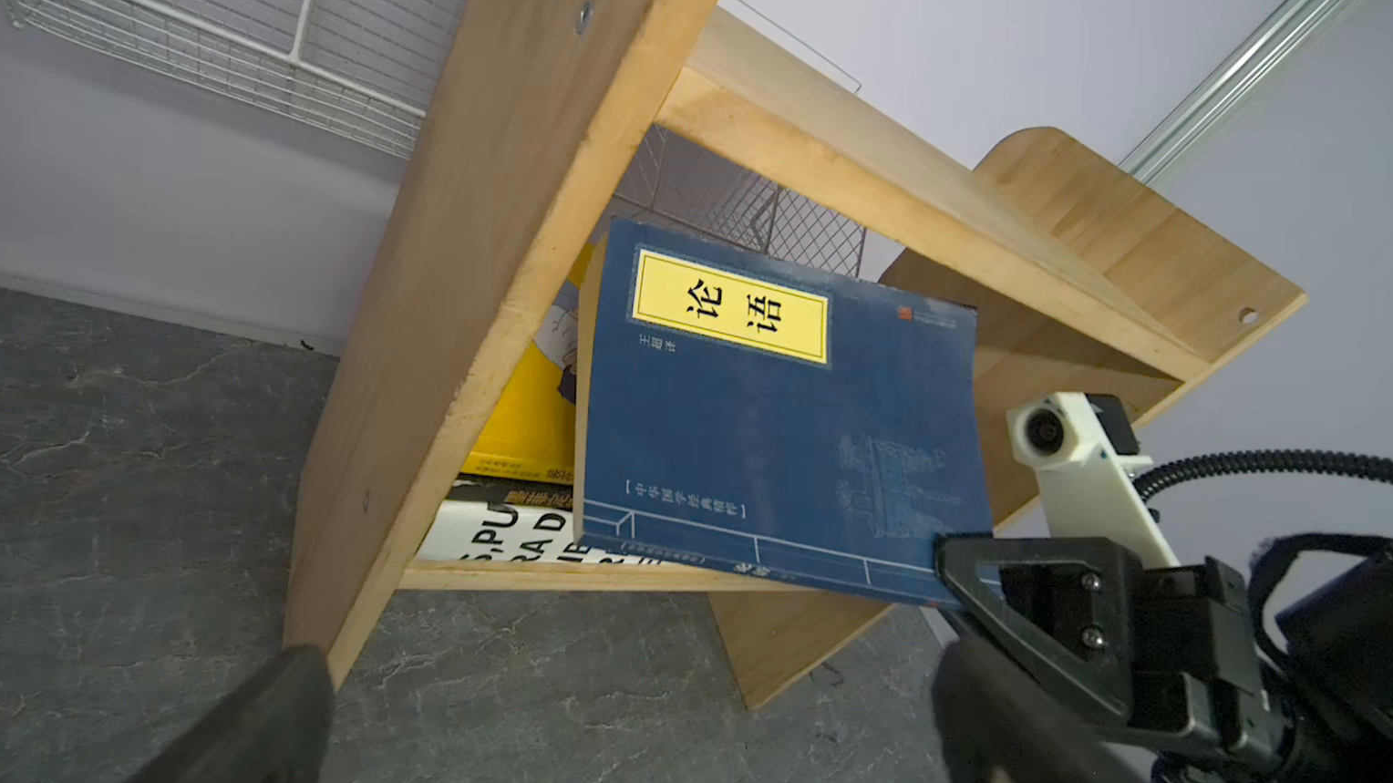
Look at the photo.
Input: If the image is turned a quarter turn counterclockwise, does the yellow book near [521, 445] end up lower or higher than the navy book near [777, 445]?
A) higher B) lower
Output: B
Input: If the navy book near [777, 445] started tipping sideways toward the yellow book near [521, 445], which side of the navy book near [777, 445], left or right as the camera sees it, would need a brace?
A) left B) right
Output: A
